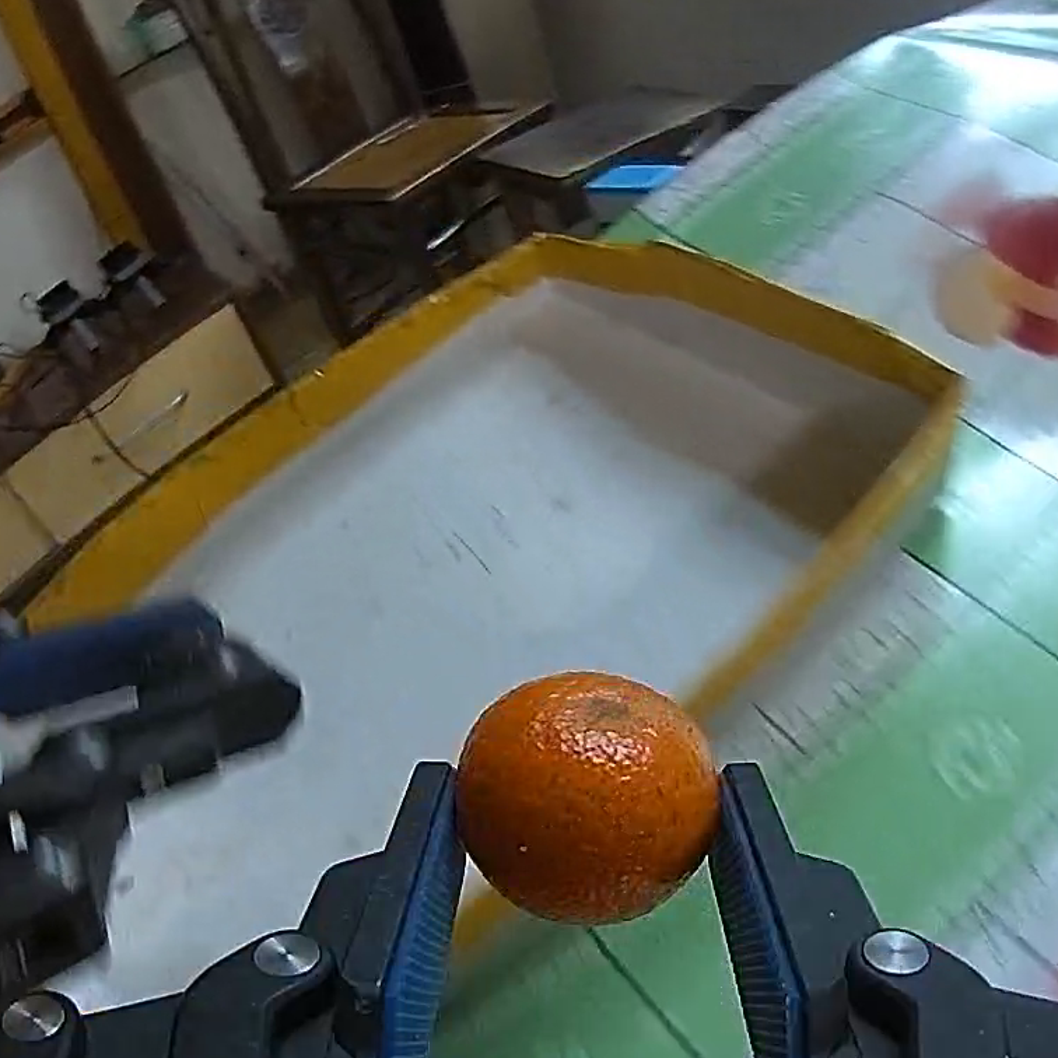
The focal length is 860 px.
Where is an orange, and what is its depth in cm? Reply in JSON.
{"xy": [582, 780], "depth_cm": 10.3}
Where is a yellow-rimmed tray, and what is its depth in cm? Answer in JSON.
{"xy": [599, 458], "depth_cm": 28.1}
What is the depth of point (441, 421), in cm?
31.0
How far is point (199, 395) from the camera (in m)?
1.60
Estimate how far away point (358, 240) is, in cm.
152.9
